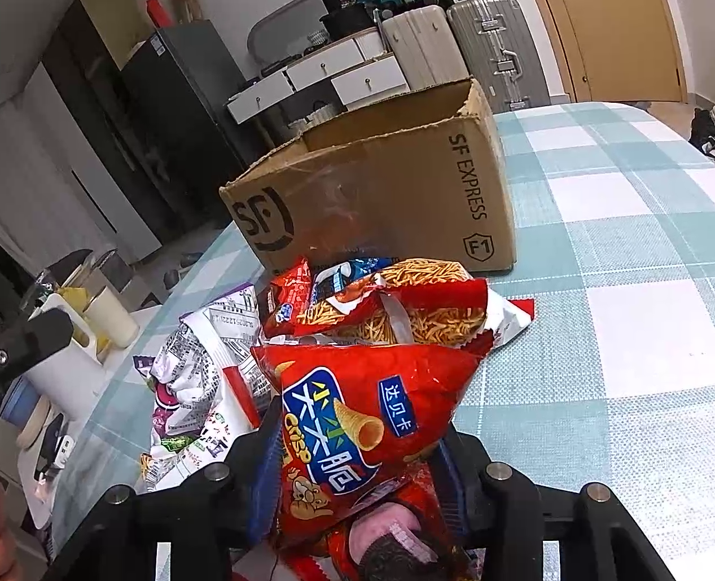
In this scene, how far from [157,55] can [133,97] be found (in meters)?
0.406

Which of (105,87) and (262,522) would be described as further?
(105,87)

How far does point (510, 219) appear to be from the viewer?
190 millimetres

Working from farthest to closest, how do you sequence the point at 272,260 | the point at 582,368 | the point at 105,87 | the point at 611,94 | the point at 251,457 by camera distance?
the point at 105,87, the point at 611,94, the point at 272,260, the point at 582,368, the point at 251,457

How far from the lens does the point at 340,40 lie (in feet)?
4.466

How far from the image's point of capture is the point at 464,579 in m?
0.074

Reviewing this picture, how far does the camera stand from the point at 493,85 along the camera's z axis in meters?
1.306

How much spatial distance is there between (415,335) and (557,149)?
1.050 ft

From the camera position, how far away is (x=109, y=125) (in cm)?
192.6

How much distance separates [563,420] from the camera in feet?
0.403

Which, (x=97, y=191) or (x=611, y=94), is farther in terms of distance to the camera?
(x=97, y=191)

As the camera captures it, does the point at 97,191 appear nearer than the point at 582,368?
No

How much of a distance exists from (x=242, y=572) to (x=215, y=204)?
7.996 feet

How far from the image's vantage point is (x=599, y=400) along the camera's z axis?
12.0cm

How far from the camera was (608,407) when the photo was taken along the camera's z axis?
0.115 meters

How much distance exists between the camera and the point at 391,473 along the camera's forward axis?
0.086 m

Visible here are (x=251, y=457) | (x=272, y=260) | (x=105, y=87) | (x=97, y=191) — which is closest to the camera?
(x=251, y=457)

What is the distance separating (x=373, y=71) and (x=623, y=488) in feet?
5.766

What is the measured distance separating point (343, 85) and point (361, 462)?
178.5cm

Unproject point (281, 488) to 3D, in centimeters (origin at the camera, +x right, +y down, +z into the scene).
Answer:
(-2.2, 5.7, 8.8)

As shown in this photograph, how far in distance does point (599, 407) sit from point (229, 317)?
19.0 centimetres

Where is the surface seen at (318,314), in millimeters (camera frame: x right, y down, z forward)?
(-15, 9, 134)

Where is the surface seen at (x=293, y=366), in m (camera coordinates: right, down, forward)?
(-0.019, 0.022, 0.099)
